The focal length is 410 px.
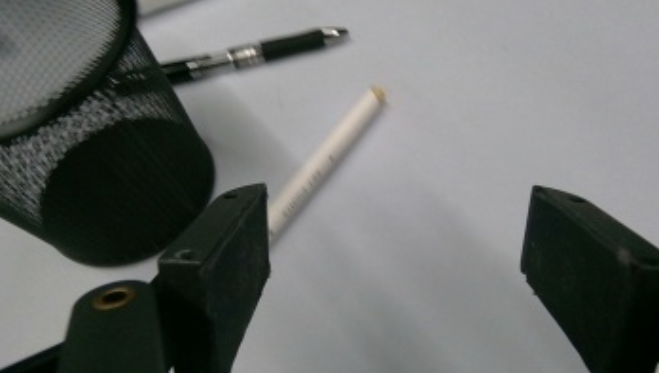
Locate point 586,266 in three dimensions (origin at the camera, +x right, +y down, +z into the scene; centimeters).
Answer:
(4.8, 1.5, 7.5)

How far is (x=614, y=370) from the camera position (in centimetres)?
6.9

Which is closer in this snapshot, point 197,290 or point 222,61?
point 197,290

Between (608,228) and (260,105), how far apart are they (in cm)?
19.5

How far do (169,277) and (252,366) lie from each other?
4.74 inches

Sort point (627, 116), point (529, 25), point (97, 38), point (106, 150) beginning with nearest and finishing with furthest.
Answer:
point (106, 150)
point (97, 38)
point (627, 116)
point (529, 25)

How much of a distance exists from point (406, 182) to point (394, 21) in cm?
12.0

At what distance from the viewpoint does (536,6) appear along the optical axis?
0.27 metres

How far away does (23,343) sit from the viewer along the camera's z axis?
18.2 cm

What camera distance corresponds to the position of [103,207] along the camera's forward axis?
0.519ft

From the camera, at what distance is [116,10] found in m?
0.15

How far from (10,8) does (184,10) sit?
0.427 ft

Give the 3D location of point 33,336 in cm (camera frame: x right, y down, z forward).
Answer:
(-12.5, 6.4, 18.3)

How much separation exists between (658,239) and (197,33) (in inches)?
11.17

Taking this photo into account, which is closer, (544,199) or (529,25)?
(544,199)

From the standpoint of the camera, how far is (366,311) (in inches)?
7.08

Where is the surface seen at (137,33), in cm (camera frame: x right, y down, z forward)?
(-6.0, -4.8, 13.2)

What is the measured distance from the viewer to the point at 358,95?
0.24m

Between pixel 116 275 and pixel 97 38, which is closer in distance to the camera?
pixel 97 38

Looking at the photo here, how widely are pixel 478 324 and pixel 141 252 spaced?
15.4 cm

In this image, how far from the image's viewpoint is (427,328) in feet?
0.57

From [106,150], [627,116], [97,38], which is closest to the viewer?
[106,150]

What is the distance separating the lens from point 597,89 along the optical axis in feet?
0.76
